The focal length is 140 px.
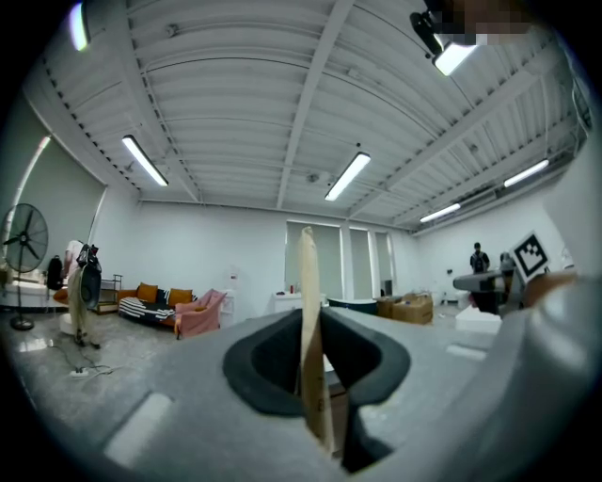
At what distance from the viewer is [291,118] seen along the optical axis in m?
1.297

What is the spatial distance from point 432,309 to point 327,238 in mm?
2979

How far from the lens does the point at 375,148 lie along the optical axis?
1677 millimetres

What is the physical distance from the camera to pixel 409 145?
5.028 ft

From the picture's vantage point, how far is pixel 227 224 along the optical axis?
2814 millimetres

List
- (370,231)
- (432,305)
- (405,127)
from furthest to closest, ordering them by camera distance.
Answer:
(370,231)
(432,305)
(405,127)

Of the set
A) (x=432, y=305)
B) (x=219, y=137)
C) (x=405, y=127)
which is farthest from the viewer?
(x=432, y=305)

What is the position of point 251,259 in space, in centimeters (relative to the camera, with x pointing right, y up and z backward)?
(-119.3, -43.2, -280.2)

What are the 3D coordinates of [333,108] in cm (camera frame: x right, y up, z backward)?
(25.6, 138.2, -118.8)

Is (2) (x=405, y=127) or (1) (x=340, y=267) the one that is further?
(1) (x=340, y=267)

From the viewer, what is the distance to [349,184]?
252.7 cm

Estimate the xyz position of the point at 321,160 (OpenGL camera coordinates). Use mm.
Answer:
(177, 1166, -1962)

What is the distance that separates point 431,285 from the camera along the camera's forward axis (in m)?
3.715

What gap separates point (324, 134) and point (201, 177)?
2.211m

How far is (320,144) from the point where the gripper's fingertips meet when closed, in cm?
203.6

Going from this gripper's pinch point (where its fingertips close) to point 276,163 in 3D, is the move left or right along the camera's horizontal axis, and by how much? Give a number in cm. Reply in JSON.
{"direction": "left", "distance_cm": 48.2}

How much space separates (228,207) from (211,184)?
700 millimetres

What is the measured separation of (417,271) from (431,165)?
3787 millimetres

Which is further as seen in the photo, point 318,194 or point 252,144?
point 318,194

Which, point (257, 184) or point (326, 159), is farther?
point (257, 184)

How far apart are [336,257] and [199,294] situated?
3.150m

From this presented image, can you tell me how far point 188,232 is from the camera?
247.6 centimetres

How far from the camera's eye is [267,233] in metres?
3.064

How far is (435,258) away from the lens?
375.9 centimetres

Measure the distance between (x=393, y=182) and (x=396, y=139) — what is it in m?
0.834

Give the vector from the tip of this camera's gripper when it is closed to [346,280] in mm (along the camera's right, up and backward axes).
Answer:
(904, -965, -3231)

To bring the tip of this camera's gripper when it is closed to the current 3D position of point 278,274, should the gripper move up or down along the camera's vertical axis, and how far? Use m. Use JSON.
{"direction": "down", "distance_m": 0.705}
